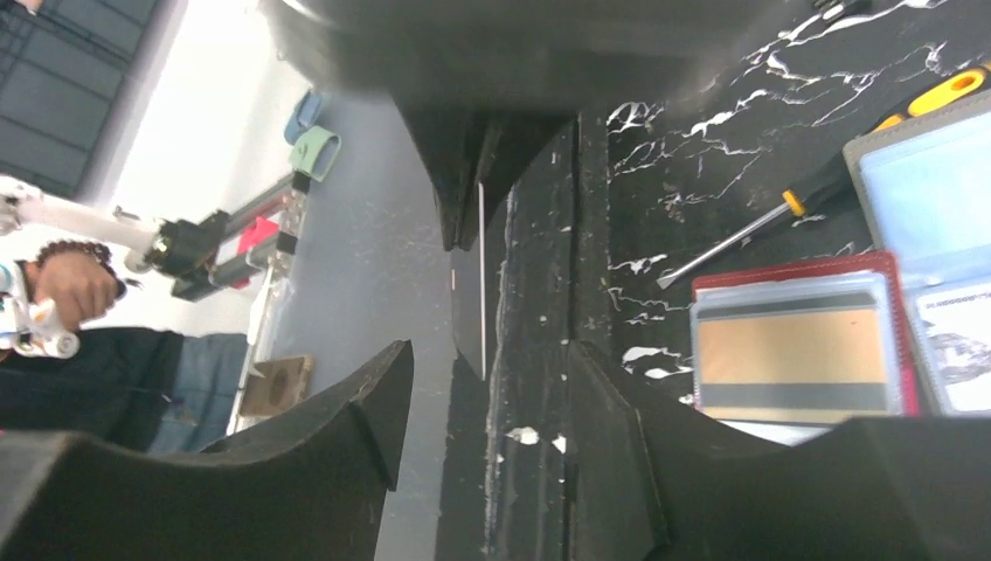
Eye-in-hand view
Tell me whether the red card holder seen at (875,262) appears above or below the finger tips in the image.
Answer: The red card holder seen at (875,262) appears above the finger tips in the image.
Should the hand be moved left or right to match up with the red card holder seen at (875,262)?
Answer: Pretty sure it's right.
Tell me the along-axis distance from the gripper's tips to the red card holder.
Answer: 8.5cm in the pointing direction.
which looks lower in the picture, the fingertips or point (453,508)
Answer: In the picture, point (453,508) appears lower than the fingertips.
